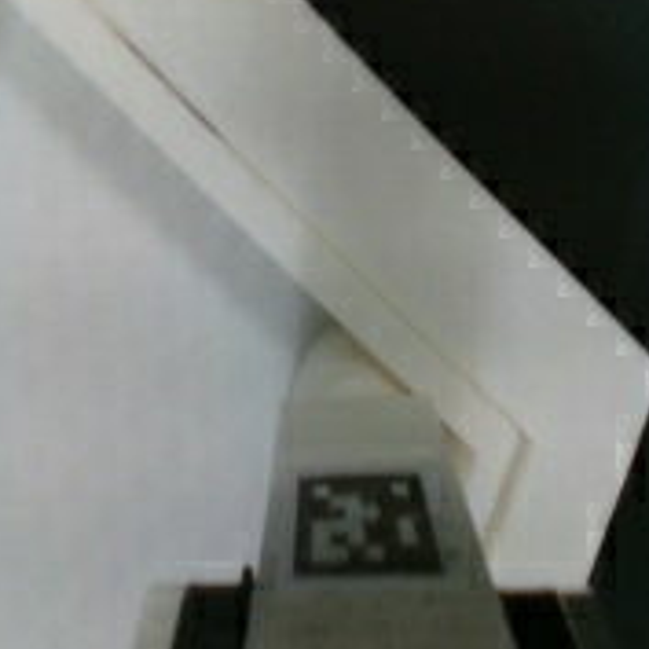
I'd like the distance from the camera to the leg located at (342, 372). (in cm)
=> 12.4 cm
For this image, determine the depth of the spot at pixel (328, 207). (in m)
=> 0.112 m
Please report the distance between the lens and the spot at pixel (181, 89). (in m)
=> 0.109 m
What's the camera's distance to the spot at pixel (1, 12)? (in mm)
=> 130 mm
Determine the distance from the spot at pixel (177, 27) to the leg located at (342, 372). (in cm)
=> 5.1 cm
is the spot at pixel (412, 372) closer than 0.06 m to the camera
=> no
